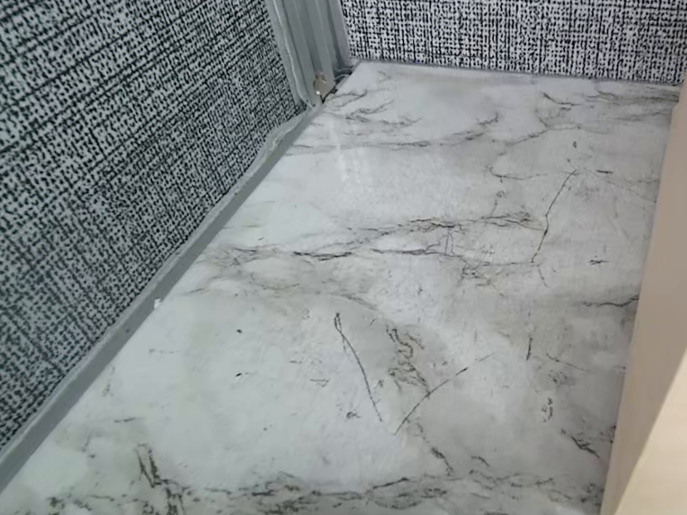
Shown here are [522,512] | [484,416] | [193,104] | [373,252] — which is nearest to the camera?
[522,512]

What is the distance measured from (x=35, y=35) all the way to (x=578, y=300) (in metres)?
0.278

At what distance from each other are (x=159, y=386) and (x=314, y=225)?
0.100 meters

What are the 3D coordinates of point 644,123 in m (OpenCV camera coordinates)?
(0.184, -0.078, 0.307)

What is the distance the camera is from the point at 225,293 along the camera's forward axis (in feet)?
0.921

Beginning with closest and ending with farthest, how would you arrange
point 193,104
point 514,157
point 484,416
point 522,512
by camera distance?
point 522,512 < point 484,416 < point 514,157 < point 193,104

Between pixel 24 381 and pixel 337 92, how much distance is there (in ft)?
0.768

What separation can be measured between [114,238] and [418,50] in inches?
10.02

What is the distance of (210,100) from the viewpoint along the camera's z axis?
16.33 inches

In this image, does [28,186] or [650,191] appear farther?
[28,186]

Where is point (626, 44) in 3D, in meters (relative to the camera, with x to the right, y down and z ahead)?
(0.214, -0.153, 0.383)

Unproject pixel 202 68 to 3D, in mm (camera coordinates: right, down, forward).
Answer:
(-84, -115, 405)

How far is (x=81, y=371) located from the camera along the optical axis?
0.334 meters

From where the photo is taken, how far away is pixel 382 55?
18.53 inches

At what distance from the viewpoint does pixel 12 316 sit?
313 millimetres

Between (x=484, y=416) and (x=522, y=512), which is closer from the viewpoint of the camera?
(x=522, y=512)

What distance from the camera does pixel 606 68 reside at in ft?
1.302

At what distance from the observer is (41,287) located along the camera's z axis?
32.4 centimetres

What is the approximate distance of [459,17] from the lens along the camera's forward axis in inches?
16.84

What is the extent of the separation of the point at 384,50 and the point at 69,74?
230mm

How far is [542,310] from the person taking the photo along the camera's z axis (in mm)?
228

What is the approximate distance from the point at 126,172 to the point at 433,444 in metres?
0.245

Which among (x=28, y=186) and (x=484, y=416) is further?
(x=28, y=186)
